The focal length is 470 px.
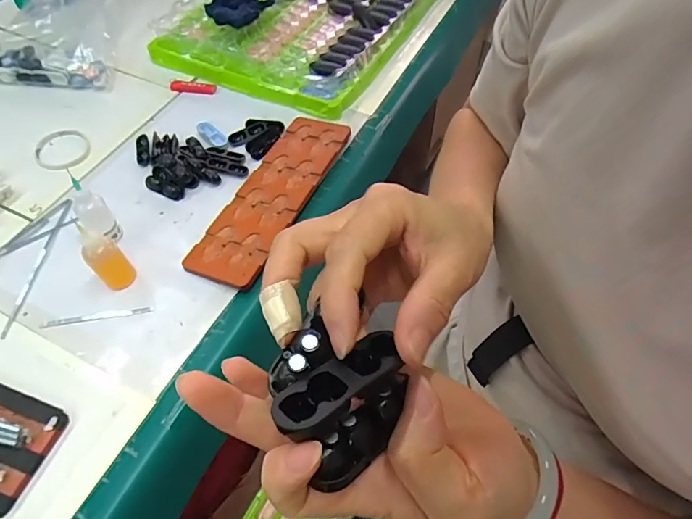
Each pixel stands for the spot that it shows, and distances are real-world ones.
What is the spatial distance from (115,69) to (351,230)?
84.8cm

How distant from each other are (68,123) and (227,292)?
18.56 inches

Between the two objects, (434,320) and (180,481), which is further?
(180,481)

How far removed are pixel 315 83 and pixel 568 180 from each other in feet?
1.99

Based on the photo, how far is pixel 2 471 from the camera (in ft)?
1.50

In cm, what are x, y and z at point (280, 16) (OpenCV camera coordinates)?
(-12.8, -47.1, 91.3)

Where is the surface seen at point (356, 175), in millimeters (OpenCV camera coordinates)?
(16, -131, 730)

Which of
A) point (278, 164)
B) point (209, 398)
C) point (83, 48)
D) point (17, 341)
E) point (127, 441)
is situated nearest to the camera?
point (209, 398)

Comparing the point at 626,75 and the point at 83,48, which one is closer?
the point at 626,75

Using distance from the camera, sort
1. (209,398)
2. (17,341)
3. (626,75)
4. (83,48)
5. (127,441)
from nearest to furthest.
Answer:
(209,398), (626,75), (127,441), (17,341), (83,48)

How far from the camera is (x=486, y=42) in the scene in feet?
4.75

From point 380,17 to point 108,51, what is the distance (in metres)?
0.51

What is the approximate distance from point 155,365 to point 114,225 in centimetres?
21.9

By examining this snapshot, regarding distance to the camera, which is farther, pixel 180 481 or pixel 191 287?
pixel 191 287

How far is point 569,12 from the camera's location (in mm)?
245

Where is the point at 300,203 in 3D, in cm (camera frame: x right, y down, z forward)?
(-6.3, -7.8, 65.3)

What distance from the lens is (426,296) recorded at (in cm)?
19.4

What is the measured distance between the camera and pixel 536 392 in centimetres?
34.9

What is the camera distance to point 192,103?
816 millimetres

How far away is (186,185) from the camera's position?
2.246 feet

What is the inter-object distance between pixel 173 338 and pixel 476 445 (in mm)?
443

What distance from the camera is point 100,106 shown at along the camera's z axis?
81.4 cm

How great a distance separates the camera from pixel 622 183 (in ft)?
0.73
